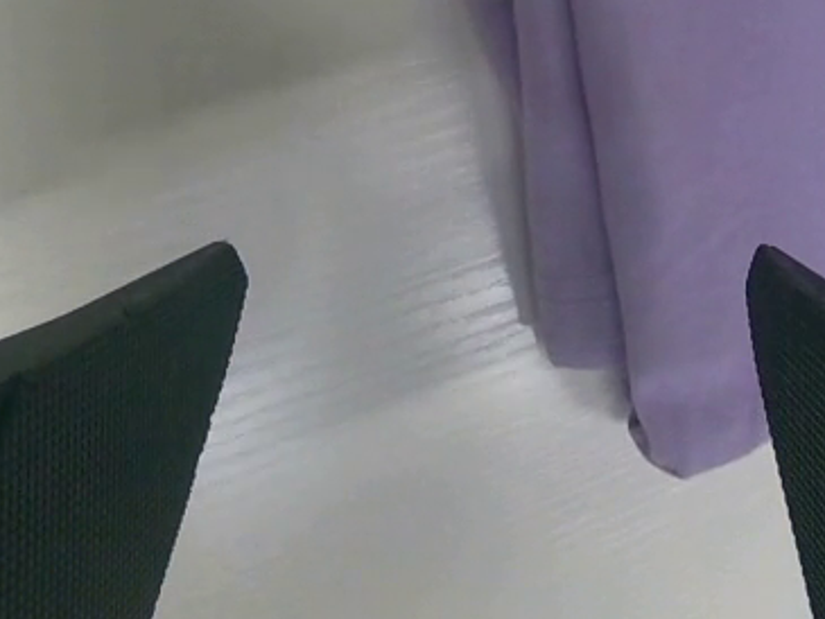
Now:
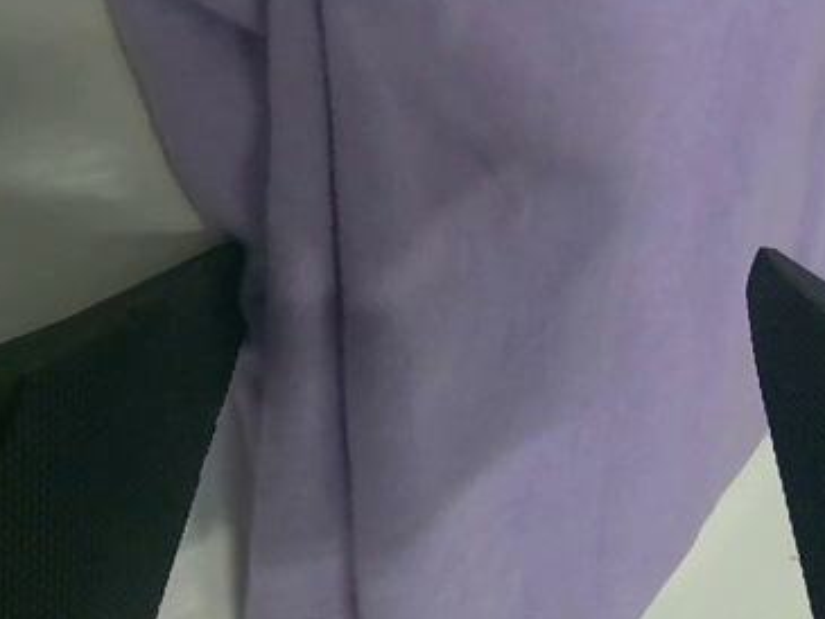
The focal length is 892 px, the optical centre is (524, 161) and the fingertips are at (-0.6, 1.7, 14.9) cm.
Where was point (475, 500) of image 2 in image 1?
[710, 183]
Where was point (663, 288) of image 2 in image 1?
out of view
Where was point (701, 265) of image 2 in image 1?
out of view
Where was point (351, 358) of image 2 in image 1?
[582, 34]
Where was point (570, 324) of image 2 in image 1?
[788, 34]
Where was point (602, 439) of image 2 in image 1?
out of view
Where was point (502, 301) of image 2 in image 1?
[713, 0]
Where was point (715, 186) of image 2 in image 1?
out of view
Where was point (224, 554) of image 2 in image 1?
[513, 204]
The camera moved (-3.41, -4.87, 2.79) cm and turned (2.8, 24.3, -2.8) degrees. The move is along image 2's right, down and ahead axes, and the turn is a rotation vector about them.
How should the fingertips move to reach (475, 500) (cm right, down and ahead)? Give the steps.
Same point in image 1: (710, 183)
Lens distortion: small
With the camera's turn undone = (710, 183) rotated by (-2.8, -24.3, 2.8) degrees = (324, 227)
Shift in y = 227 − 500 = -273 px
Pixels from centre = 227 − 161 = 66 px
Depth = (focal length × move down − pixels from centre × move ahead) / shift = (892 × (-4.87) − 66 × 2.79) / (-273) = (-4344.04 − 184.14) / (-273) = -4528.18 / (-273) = 16.6 cm
Right of the camera = (x − centre x) × depth / focal length = (475 − 524) × 16.6 / 892 = -0.9 cm
Down from the camera = (y − centre y) × depth / focal length = (500 − 161) × 16.6 / 892 = 6.3 cm
Offset = (right, down, depth) − fingertips = (-0.9, 6.3, 16.6) − (-0.6, 1.7, 14.9) = (-0.3, 4.6, 1.7) cm
Between the fingers? no
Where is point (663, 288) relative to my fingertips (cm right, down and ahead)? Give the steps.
Same point in image 1: out of view, so can't triangulate
Estimated depth ≈ 19.6 cm
Right of the camera = (x − centre x) × depth / focal length = (663 − 524) × 19.6 / 892 = 3.1 cm
Down from the camera = (y − centre y) × depth / focal length = (288 − 161) × 19.6 / 892 = 2.8 cm
Offset = (right, down, depth) − fingertips = (3.1, 2.8, 19.6) − (-0.6, 1.7, 14.9) = (3.7, 1.1, 4.7) cm
Between the fingers? no
